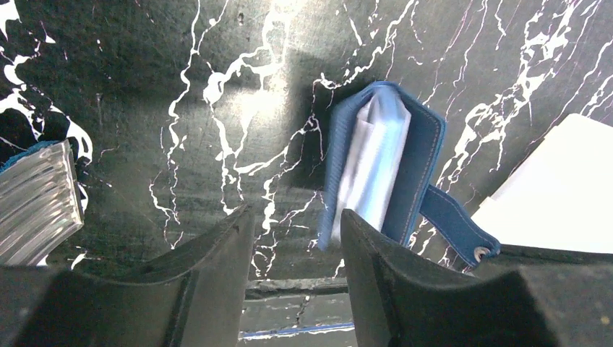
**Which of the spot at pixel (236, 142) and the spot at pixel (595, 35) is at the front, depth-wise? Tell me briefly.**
The spot at pixel (236, 142).

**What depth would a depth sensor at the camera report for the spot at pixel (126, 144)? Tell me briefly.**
That's 200 mm.

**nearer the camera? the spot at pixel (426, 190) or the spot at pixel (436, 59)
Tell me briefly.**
The spot at pixel (426, 190) is closer.

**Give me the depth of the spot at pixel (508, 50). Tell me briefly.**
The spot at pixel (508, 50) sits about 239 mm away.

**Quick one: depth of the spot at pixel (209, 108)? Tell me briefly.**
Maybe 202 mm.

